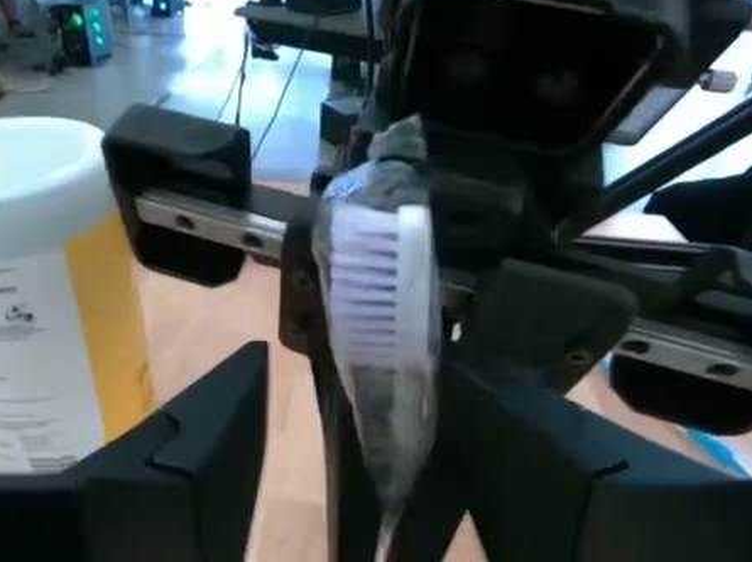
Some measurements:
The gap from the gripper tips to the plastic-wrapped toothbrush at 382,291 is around 2.1 cm.
